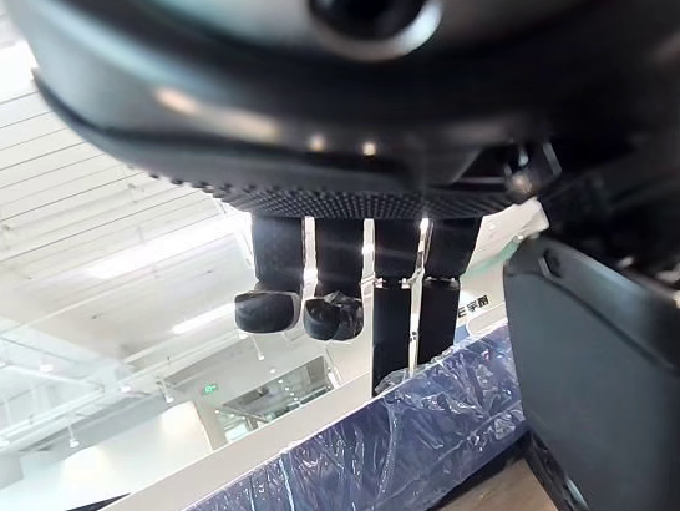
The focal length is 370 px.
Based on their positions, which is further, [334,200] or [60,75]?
[334,200]

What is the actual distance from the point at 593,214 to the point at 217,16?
53 millimetres

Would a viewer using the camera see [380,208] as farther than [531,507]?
No

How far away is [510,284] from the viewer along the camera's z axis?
64mm

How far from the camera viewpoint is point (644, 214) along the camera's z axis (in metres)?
0.049

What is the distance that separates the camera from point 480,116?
0.154 feet

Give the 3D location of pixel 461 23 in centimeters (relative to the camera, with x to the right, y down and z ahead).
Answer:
(1.3, -2.4, 4.0)

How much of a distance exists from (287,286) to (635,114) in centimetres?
11.3

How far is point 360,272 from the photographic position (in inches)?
5.93

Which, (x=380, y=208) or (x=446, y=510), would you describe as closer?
(x=380, y=208)

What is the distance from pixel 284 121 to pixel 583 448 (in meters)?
0.078

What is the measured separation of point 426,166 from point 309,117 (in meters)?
0.018

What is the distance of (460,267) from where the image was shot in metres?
0.145

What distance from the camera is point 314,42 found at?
4.3 cm

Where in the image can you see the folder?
[366, 459]

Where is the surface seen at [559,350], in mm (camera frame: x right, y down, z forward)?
(36, 15, 57)

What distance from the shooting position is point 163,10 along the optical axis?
0.041 meters

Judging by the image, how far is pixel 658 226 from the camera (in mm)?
48
